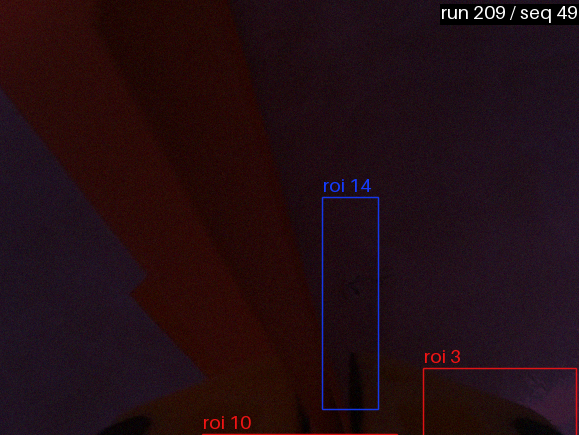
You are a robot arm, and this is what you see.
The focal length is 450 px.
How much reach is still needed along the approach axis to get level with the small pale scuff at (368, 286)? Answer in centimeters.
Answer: 2.9 cm
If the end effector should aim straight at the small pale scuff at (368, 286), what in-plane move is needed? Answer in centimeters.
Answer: 1.0 cm to the right / 0.2 cm up
